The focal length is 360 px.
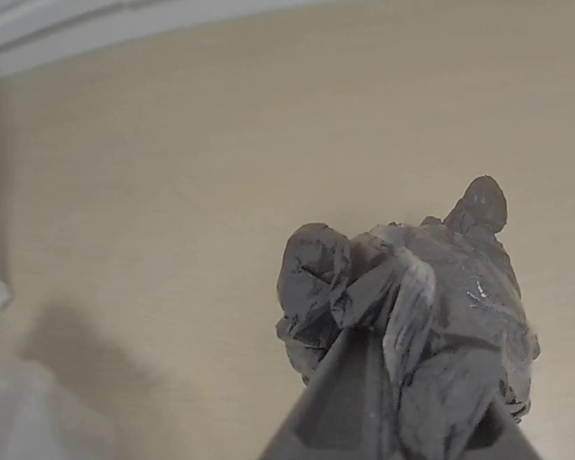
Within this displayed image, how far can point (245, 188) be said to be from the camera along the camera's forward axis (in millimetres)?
408

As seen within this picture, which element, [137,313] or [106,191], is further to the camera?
[106,191]

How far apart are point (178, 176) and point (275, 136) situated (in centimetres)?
12.9

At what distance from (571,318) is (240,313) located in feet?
0.943

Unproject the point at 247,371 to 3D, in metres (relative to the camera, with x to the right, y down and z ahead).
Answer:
(-0.038, 0.123, 0.331)

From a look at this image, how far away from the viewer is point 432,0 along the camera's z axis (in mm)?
437

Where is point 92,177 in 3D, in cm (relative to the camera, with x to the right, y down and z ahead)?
(-27.5, -5.9, 50.4)

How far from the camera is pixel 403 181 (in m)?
0.345

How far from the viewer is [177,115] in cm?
50.0

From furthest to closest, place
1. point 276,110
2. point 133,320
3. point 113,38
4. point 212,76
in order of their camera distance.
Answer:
point 113,38 → point 212,76 → point 276,110 → point 133,320

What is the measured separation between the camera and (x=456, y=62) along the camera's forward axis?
37.8cm

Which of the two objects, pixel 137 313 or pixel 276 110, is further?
pixel 276 110

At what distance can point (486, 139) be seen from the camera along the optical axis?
329mm

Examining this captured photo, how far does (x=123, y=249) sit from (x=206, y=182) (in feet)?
0.409

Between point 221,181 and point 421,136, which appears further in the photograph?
point 221,181

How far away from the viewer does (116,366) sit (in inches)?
14.82

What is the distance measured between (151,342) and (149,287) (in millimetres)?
57

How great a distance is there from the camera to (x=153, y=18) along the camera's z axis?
59.1 centimetres

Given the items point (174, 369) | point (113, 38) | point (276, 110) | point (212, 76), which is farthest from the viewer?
point (113, 38)

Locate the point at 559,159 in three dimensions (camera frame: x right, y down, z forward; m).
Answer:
(0.266, -0.057, 0.290)

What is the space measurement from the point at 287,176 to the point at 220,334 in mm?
171

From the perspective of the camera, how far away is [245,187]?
16.04 inches

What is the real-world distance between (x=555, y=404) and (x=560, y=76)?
13.91 inches
